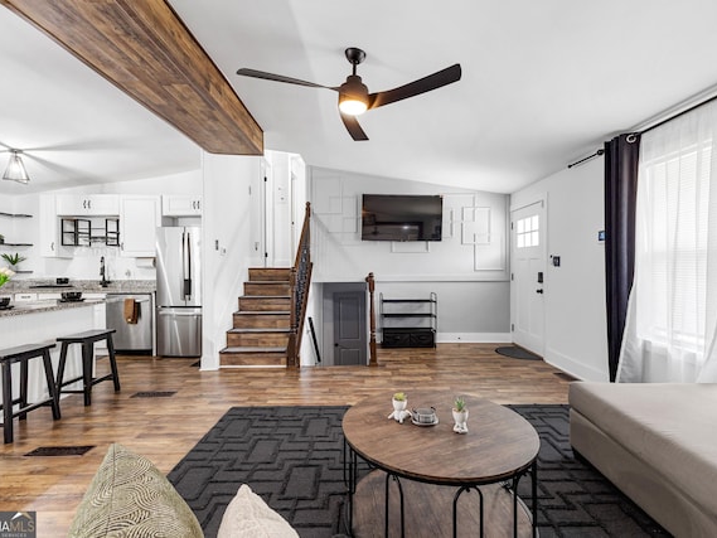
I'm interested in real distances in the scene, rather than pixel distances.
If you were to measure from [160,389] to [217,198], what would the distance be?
2.38 m

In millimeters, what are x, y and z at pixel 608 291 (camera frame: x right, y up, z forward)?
(2360, -214, 3402)

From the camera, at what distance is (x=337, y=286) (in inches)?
257

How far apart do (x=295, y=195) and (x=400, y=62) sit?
15.3ft

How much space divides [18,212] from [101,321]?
8.20 feet

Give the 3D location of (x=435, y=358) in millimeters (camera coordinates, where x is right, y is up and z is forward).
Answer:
(1073, -1250, 5030)

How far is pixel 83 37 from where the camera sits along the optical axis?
6.73 feet

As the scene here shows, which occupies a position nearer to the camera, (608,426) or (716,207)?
(608,426)

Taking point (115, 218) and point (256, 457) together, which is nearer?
point (256, 457)

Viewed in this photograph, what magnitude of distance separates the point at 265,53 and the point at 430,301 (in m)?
4.35

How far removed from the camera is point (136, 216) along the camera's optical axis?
566 cm

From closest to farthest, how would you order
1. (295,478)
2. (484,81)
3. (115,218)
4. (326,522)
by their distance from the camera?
(326,522) → (295,478) → (484,81) → (115,218)

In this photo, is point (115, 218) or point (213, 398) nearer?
point (213, 398)

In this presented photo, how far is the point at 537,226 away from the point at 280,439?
4.42 m

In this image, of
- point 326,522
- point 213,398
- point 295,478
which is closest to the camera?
point 326,522

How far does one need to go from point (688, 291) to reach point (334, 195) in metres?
4.74

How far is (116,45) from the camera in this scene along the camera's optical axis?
6.96 feet

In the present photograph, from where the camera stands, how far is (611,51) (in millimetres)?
2208

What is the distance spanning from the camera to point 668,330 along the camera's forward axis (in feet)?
9.39

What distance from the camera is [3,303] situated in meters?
3.01

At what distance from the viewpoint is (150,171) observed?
581 cm

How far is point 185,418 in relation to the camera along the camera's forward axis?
304cm

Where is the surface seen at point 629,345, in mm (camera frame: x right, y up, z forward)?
(2390, -678, 3174)
